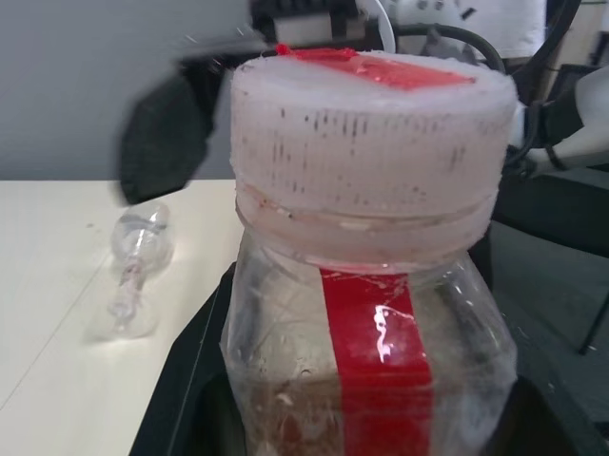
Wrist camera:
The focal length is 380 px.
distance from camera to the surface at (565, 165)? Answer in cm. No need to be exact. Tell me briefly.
Along the camera's viewing axis, the surface at (565, 165) is 32 cm out.

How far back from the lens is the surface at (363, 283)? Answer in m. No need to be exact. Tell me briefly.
The estimated depth of the surface at (363, 283) from the camera is 0.06 m.

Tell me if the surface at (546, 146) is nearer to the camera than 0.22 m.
nope

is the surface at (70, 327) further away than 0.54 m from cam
nope

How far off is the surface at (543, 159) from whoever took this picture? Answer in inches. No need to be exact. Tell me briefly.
The surface at (543, 159) lies at roughly 13 in from the camera.

